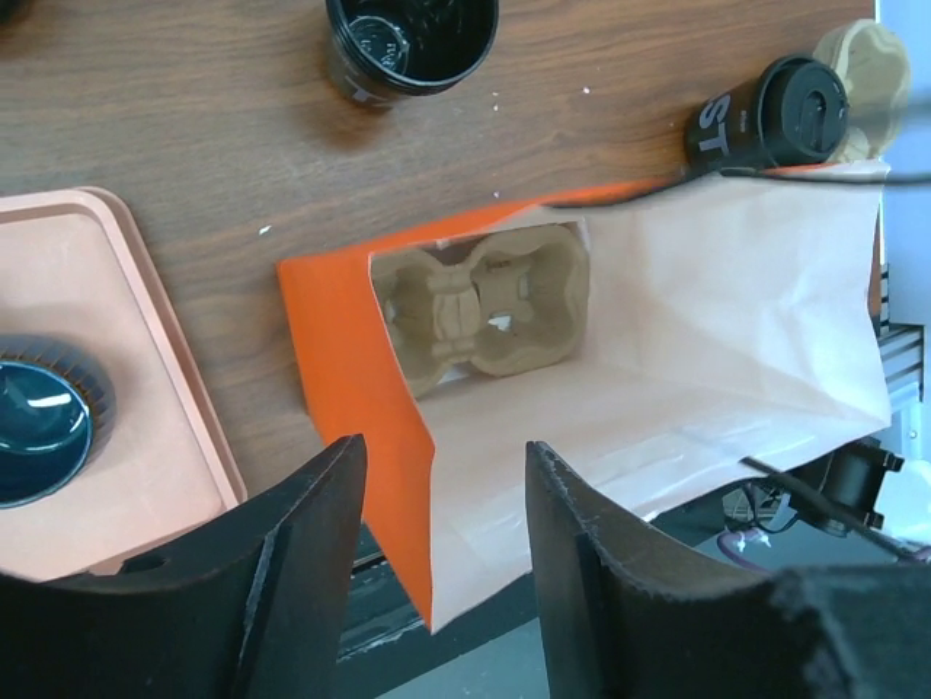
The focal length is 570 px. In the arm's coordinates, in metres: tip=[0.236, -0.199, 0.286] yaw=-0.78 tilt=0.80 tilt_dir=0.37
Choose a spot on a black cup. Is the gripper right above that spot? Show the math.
Black cup: pixel (783, 120)
Going straight down, the gripper lands at: (305, 341)
Error right in the picture ≈ 0.323 m
Error up in the picture ≈ 0.161 m
Picture right, in the arm's axes = (cos(yaw), sin(yaw)) = (cos(-0.78), sin(-0.78)) = (0.711, -0.703)
Picture up, in the arm's axes = (-sin(yaw), cos(yaw)) = (0.703, 0.711)
Move = error right * picture right + error up * picture up = 0.323 * (0.711, -0.703) + 0.161 * (0.703, 0.711) = (0.343, -0.113) m
New position = tip + move = (0.236, -0.199) + (0.343, -0.113) = (0.579, -0.312) m
Length of the move = sqrt(0.343^2 + (-0.113)^2) = 0.361 m
Lined up (within 0.02 m)? 0.361 >= 0.02, so no
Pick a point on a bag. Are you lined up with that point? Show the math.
Bag: pixel (725, 350)
Going straight down, the gripper lands at: (305, 341)
Error right in the picture ≈ 0.195 m
Error up in the picture ≈ 0.008 m
Picture right, in the arm's axes = (cos(yaw), sin(yaw)) = (cos(-0.78), sin(-0.78)) = (0.711, -0.703)
Picture up, in the arm's axes = (-sin(yaw), cos(yaw)) = (0.703, 0.711)
Move = error right * picture right + error up * picture up = 0.195 * (0.711, -0.703) + 0.008 * (0.703, 0.711) = (0.144, -0.131) m
New position = tip + move = (0.236, -0.199) + (0.144, -0.131) = (0.380, -0.330) m
Length of the move = sqrt(0.144^2 + (-0.131)^2) = 0.195 m
Lined up (within 0.02 m)? 0.195 >= 0.02, so no
